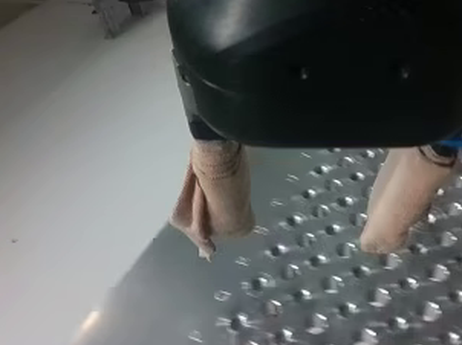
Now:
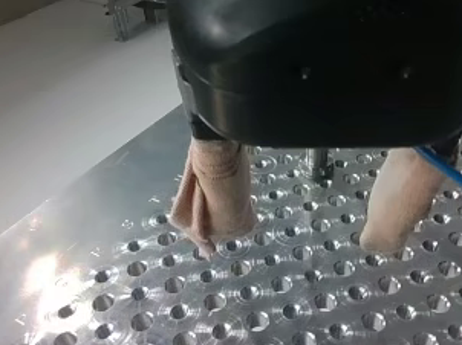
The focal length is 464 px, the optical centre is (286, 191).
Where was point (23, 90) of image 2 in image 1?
[22, 100]
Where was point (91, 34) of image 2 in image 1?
[79, 35]
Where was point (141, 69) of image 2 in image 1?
[137, 65]
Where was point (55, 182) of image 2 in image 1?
[72, 189]
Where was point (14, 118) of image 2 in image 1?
[18, 129]
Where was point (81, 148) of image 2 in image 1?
[92, 153]
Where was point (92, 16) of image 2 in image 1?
[77, 16]
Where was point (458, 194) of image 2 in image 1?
out of view
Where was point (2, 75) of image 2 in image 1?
out of view
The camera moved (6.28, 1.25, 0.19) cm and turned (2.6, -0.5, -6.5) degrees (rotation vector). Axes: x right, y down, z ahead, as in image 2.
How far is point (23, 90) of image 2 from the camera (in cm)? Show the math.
Match in image 1: (22, 100)
Lens distortion: small
Corrected for the turn = (22, 100) rotated by (-2.6, 0.5, 6.5) degrees = (40, 93)
Disparity in x = 40 - 23 = 17 px
Pixels from centre = 40 - 286 = -246 px
Depth = (focal length · move right - pixels from centre · move ahead) / disparity = (464 · 6.28 - (-246) · 0.19) / 17 = (2913.92 - (-46.74)) / 17 = 2960.66 / 17 = 174.2 cm
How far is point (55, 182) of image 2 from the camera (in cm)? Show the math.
Match in image 1: (72, 189)
Lens distortion: small
Corrected for the turn = (72, 189) rotated by (-2.6, 0.5, 6.5) degrees = (77, 186)
Disparity in x = 77 - 55 = 22 px
Pixels from centre = 77 - 286 = -209 px
Depth = (focal length · move right - pixels from centre · move ahead) / disparity = (464 · 6.28 - (-209) · 0.19) / 22 = (2913.92 - (-39.71)) / 22 = 2953.63 / 22 = 134.3 cm
